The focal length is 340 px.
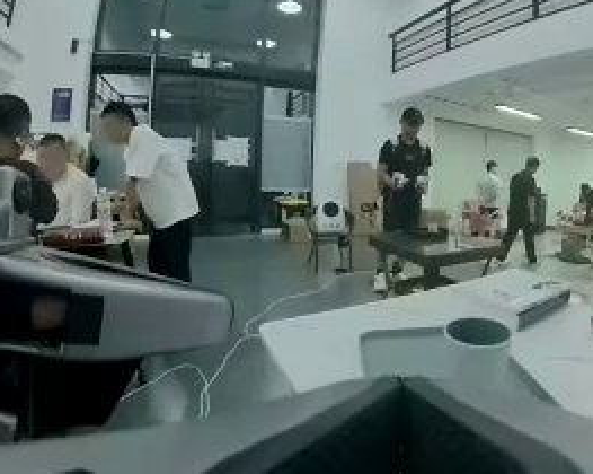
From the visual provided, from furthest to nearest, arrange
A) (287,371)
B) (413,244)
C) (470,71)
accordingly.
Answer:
(470,71) → (413,244) → (287,371)

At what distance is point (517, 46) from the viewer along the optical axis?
2.915 m

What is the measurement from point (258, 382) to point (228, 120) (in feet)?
15.224

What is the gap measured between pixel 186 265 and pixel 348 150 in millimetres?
4390

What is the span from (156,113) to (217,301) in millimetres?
5822

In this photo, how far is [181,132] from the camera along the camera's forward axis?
17.668 feet

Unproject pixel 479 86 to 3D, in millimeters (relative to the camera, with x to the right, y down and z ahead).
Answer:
(2557, -2215, 4165)

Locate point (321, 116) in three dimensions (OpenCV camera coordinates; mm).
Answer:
(369, -2082, 5723)

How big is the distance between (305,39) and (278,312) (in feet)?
16.132

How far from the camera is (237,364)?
6.640 ft

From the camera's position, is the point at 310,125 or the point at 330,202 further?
the point at 310,125

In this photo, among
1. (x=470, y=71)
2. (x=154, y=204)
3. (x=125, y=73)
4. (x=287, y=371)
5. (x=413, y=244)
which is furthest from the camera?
(x=125, y=73)

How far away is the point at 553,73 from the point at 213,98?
196.25 inches

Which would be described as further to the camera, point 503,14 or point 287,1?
point 287,1

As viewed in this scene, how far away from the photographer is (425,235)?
2.074 meters

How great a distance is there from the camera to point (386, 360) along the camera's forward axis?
525 millimetres

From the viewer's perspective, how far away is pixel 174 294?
0.489 feet

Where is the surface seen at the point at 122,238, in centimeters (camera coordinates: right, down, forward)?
(-86.7, 1.2, 171.1)

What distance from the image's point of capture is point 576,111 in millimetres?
3937

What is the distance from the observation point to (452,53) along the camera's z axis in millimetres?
4060

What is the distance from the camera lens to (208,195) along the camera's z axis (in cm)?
570.0

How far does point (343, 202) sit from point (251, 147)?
6.188 ft
